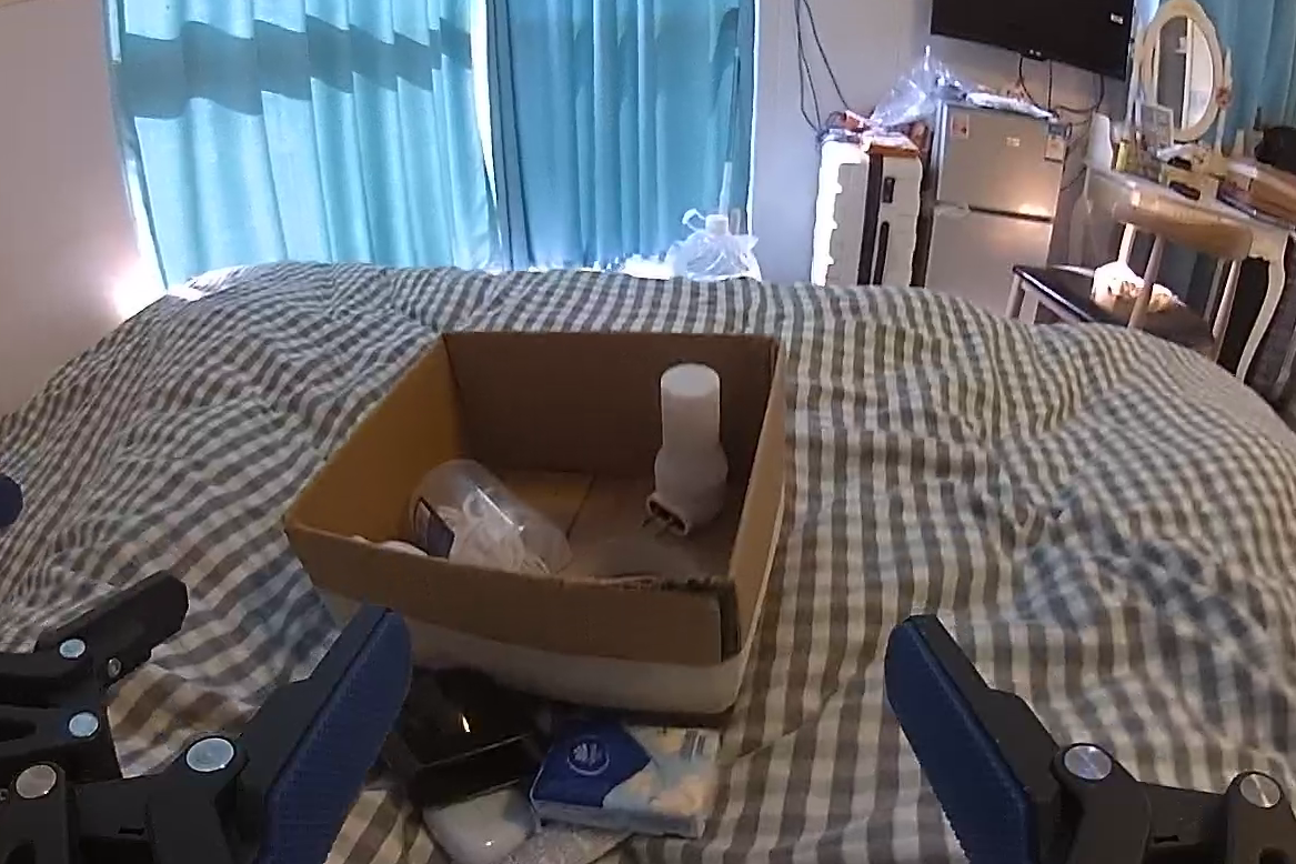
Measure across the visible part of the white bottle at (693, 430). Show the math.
True span ~ 10.2 cm
Edges: (683, 533), (700, 364)
Apparent span = sqrt((700 - 683)**2 + (533 - 364)**2) = 170 px
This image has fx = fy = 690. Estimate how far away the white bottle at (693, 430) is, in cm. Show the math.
Depth = focal length * true span / apparent span = 690 * 10.2 / 170 = 41.4 cm
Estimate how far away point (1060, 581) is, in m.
0.322
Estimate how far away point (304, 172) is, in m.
1.289
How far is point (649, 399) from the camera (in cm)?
42.2
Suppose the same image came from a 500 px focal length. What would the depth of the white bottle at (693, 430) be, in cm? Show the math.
Depth = focal length * true span / apparent span = 500 * 10.2 / 170 = 30.0 cm
